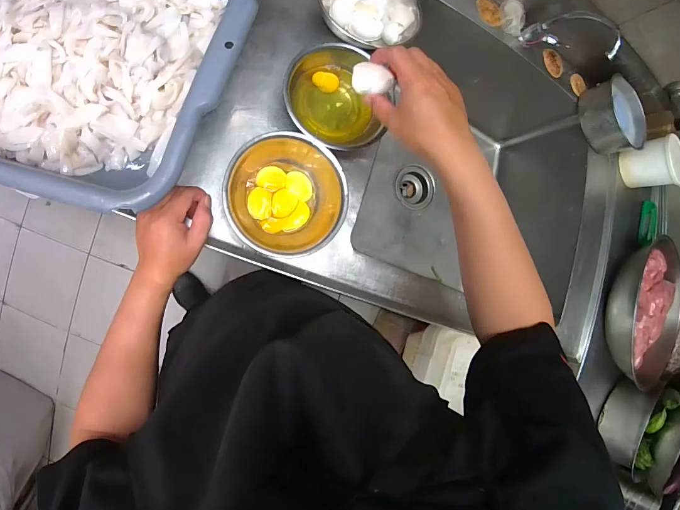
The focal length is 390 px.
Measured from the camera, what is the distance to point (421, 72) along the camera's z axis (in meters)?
0.34

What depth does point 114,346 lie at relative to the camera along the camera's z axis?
14.73 inches

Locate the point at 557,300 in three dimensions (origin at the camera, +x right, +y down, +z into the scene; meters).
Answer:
(0.483, 0.104, 0.754)

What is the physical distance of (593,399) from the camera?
79.1 centimetres

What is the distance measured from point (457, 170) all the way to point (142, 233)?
0.35 m

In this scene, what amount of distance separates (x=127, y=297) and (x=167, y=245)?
0.09 m

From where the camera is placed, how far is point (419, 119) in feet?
1.10

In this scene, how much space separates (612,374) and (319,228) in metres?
0.89

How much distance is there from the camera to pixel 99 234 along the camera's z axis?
1.20 metres

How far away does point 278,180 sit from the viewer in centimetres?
50.1

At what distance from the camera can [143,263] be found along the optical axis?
411mm

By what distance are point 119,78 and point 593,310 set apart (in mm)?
1007

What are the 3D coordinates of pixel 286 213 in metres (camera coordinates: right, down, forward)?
(-0.070, -0.055, 0.503)

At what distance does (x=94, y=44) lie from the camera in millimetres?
330

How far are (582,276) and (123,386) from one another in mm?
888

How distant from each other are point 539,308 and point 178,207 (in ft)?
1.32

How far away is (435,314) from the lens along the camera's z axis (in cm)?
59.2

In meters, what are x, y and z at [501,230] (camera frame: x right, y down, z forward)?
(0.158, -0.021, 0.353)
